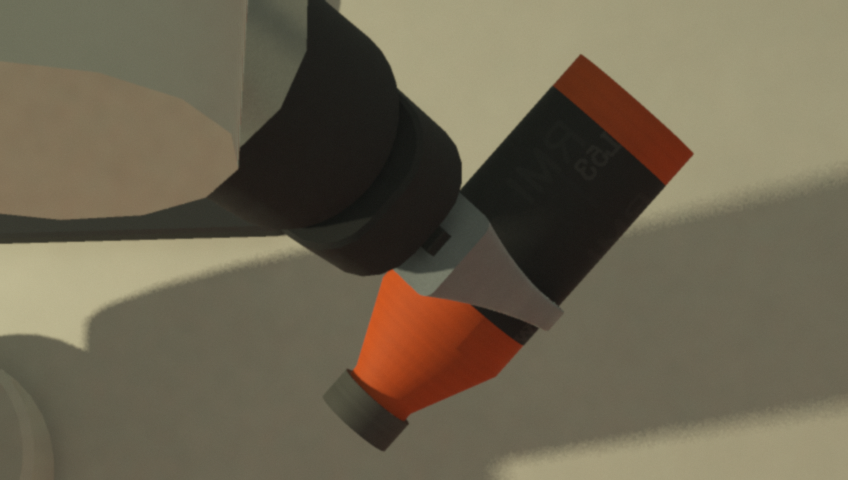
<question>Between the spot at (6,379) and the bottle at (544,225), what's closest to the camera?</question>
<answer>the bottle at (544,225)</answer>
<question>Is the distance from the camera to the spot at (374,317) smaller than the distance from the camera to the spot at (313,218)? Return a boolean.</question>
<answer>false</answer>
<question>Estimate the camera's range to the spot at (126,403). Use cm.</question>
<answer>121.4 cm</answer>
<question>Could you estimate how far the spot at (306,69) is from the camera? Use cm.</question>
<answer>68.3 cm</answer>
<question>Which is closest to the camera between the spot at (254,23) and the spot at (397,390)?</question>
<answer>the spot at (254,23)</answer>
